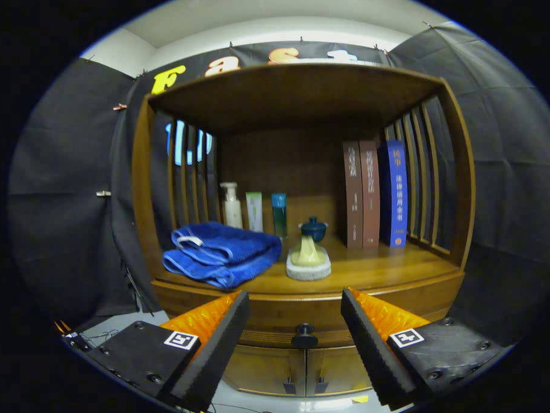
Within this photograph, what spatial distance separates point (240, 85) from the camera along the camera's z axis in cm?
26.4

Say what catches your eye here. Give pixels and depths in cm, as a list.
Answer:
- towel (220, 253): 30.2 cm
- drawer knob (304, 337): 20.5 cm

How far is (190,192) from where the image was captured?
0.451 metres

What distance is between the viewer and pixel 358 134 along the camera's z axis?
0.519m

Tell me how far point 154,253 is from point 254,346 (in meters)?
0.251

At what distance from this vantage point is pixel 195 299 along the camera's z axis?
9.98 inches

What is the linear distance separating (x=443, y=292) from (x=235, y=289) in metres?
0.322

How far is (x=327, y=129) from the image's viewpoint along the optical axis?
0.537 m

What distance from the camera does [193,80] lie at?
0.230m

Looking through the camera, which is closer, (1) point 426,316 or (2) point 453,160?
(1) point 426,316

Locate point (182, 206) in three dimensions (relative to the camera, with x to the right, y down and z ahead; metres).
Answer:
(-0.212, -0.002, 0.415)

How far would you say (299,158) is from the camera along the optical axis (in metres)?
0.565

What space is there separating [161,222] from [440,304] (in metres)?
1.202

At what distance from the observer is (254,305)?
0.241 m

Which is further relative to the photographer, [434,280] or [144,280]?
[144,280]

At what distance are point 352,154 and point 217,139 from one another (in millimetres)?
413

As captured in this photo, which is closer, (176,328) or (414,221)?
(176,328)

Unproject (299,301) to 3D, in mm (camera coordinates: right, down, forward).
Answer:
(30, 141, 228)
